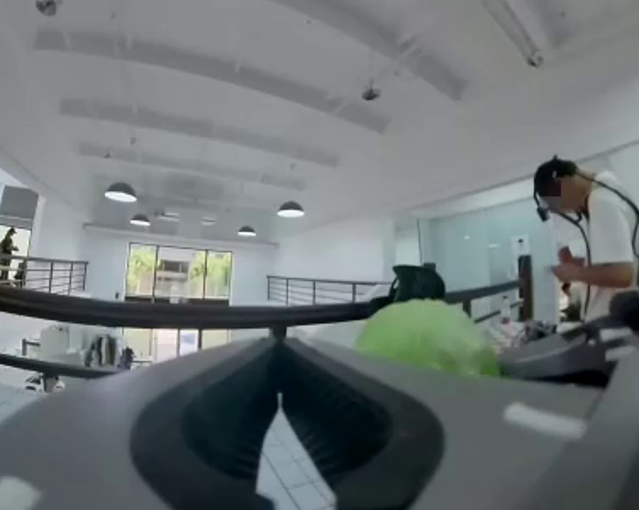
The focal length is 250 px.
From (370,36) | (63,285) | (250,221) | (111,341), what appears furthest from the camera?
(250,221)

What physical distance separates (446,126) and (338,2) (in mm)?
2436

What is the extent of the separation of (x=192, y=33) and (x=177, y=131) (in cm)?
181.2

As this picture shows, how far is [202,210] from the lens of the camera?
18.915ft

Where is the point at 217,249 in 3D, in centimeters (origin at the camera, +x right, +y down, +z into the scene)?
(-247.5, -8.1, 594.5)

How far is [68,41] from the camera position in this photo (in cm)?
142.3

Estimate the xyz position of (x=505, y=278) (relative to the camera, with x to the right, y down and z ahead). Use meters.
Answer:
(3.404, 0.518, 4.362)

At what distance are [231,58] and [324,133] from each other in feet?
6.838

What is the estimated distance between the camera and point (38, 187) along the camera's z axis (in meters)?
2.546

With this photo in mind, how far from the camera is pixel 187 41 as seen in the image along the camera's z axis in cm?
203.0

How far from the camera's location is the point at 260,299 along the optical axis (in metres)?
6.446

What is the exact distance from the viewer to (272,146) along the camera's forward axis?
4315 mm

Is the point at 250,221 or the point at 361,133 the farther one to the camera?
the point at 250,221

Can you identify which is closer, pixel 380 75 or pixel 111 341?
pixel 380 75

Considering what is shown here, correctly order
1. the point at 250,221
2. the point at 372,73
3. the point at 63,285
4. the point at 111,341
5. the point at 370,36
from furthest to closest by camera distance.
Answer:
the point at 250,221, the point at 111,341, the point at 63,285, the point at 372,73, the point at 370,36

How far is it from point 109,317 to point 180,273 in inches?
219.79

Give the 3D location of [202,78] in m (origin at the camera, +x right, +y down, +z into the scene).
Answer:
(-1.471, -2.295, 2.599)

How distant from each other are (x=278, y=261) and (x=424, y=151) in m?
4.505

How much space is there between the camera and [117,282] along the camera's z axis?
4.750 metres

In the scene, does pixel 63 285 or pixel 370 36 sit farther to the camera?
pixel 63 285

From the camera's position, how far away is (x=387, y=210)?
4359 millimetres

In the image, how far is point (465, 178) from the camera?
10.740 ft

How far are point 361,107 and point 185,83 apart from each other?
2.653 m
